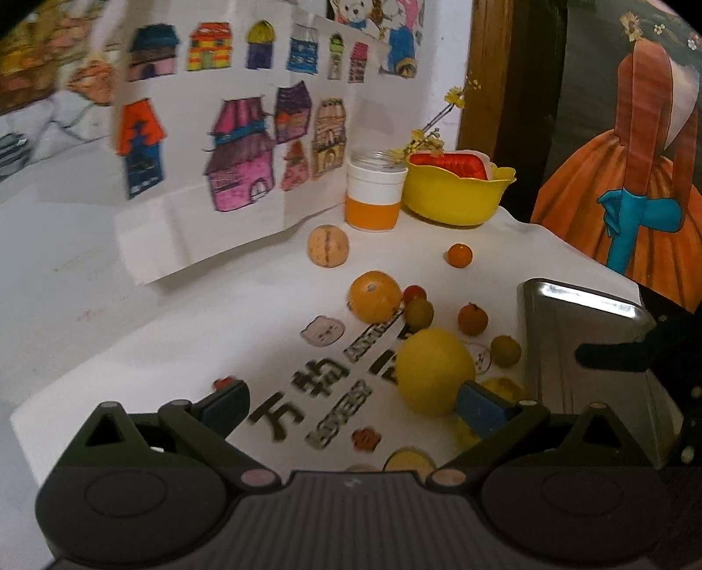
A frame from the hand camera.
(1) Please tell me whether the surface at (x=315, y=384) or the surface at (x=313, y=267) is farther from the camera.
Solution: the surface at (x=313, y=267)
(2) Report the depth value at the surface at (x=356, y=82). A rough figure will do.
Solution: 0.36 metres
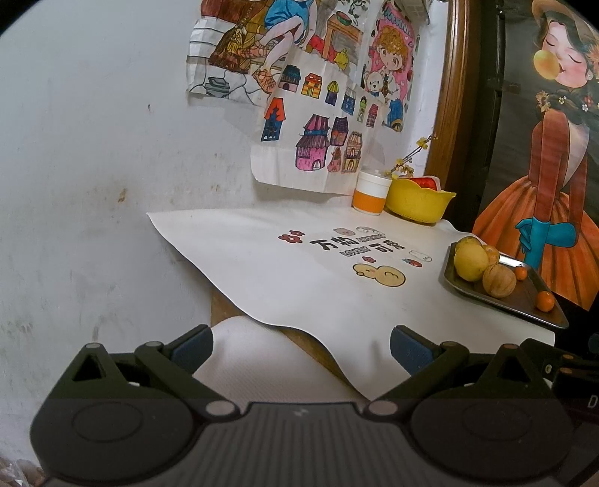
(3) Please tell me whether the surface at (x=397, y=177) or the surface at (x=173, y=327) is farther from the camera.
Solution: the surface at (x=397, y=177)
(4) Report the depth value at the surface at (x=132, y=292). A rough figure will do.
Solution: 0.36 metres
